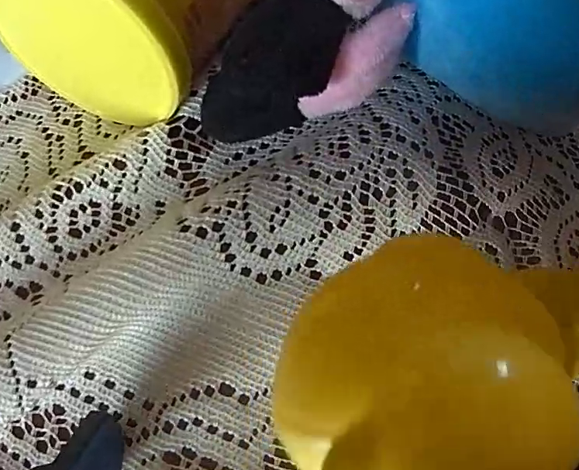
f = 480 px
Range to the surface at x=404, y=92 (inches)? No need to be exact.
Close to 6 in.
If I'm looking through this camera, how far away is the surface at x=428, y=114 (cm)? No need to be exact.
15 cm or so.
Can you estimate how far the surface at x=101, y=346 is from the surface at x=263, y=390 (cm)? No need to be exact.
Best guess: 4 cm.
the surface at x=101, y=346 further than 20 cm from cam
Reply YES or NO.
NO
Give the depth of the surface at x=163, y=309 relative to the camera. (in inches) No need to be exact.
It's 5 in away.
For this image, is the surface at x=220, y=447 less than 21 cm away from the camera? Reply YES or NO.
YES
